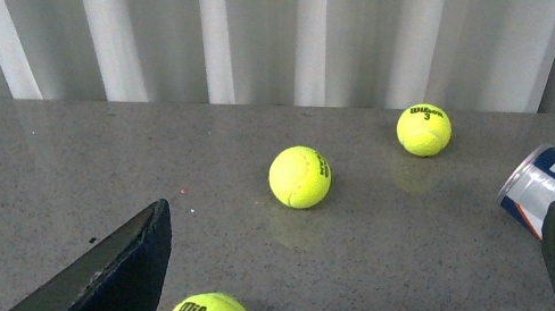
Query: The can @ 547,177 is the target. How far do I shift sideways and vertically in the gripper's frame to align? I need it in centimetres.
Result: right 18.6 centimetres, down 15.4 centimetres
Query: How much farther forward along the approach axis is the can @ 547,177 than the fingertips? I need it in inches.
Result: 8.8 inches
